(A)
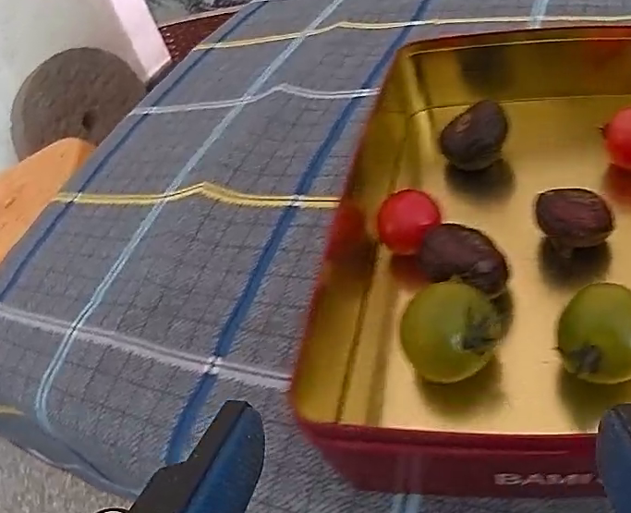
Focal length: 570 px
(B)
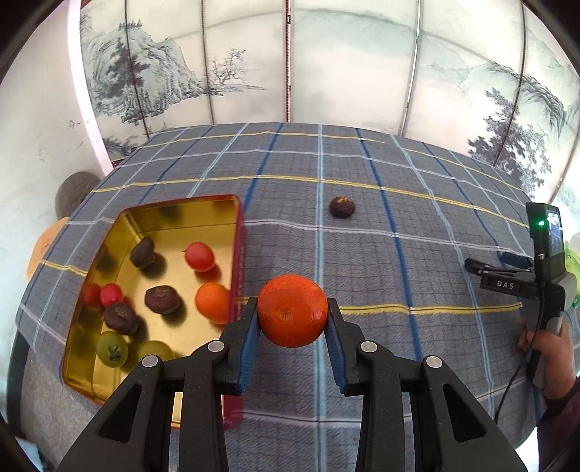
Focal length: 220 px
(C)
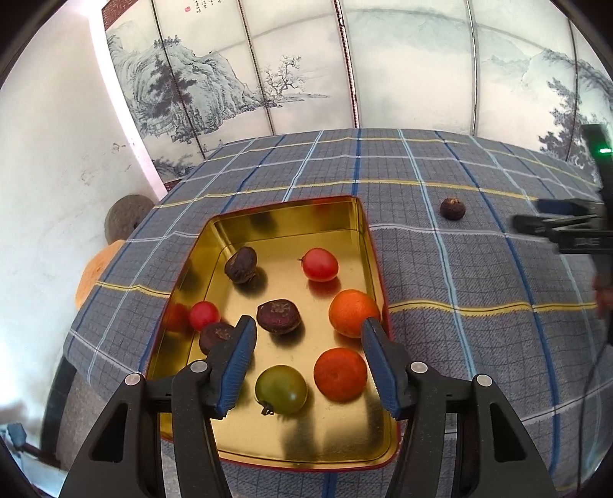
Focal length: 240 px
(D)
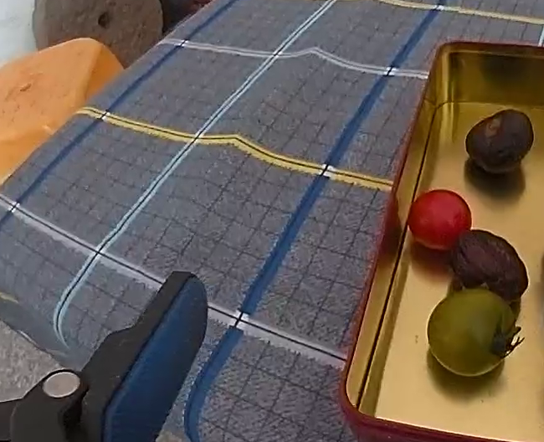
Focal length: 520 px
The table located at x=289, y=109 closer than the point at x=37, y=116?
yes
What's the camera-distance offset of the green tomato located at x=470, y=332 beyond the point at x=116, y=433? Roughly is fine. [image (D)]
About 0.11m.
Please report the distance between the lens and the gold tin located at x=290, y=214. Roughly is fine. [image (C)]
It's about 0.25m away.
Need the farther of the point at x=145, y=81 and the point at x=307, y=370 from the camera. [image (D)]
The point at x=145, y=81 is further.
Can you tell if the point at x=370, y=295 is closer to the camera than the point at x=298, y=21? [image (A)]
yes
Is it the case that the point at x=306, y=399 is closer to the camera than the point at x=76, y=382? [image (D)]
no
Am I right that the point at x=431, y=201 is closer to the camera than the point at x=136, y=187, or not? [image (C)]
yes
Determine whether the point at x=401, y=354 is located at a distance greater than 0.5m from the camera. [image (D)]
no
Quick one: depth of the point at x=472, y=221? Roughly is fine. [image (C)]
It's roughly 0.25m from the lens.
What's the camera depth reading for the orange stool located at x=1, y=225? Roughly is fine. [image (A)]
The orange stool located at x=1, y=225 sits about 0.81m away.
